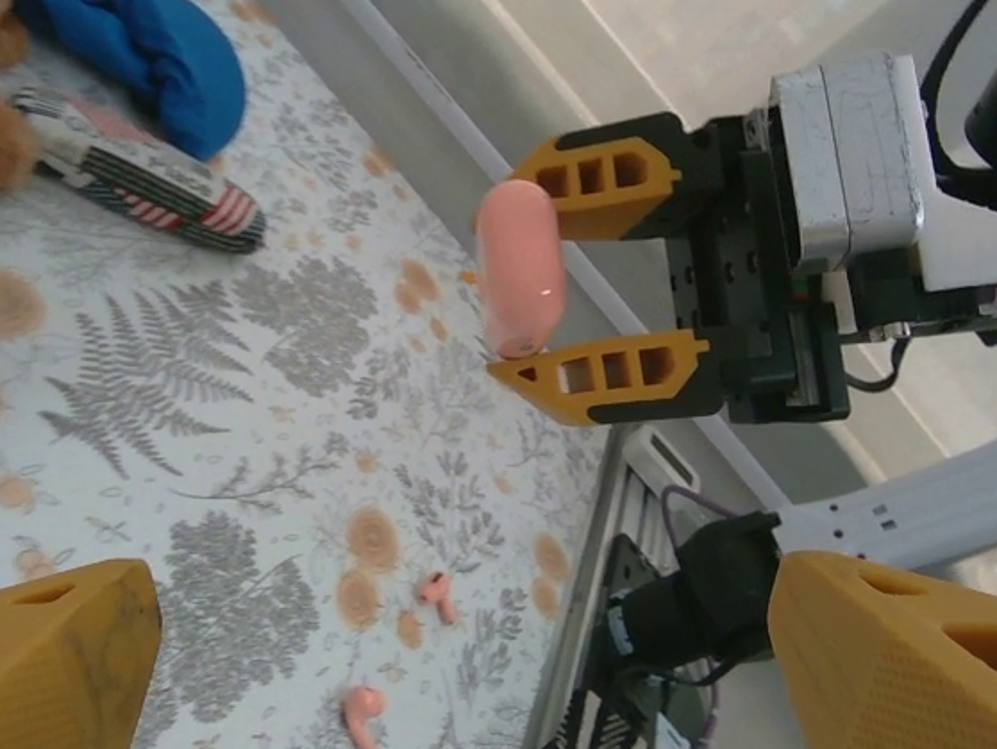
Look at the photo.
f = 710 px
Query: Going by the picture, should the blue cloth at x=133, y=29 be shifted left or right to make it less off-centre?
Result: right
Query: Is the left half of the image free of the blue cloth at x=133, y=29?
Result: no
